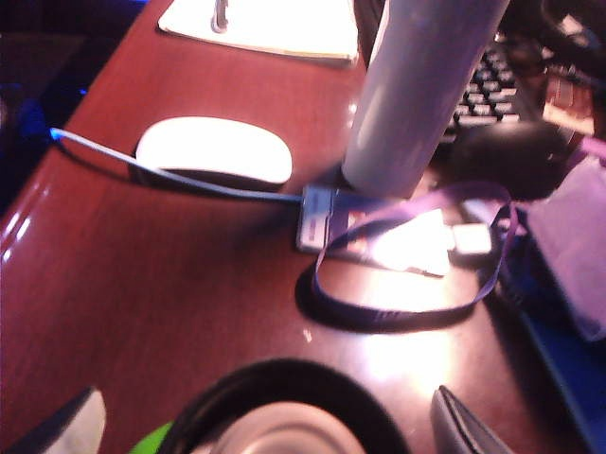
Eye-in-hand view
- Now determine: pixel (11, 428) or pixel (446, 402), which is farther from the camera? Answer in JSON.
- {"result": "pixel (11, 428)"}
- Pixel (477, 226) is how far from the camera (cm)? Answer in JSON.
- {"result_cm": 31.6}
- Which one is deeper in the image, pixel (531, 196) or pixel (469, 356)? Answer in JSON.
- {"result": "pixel (531, 196)"}
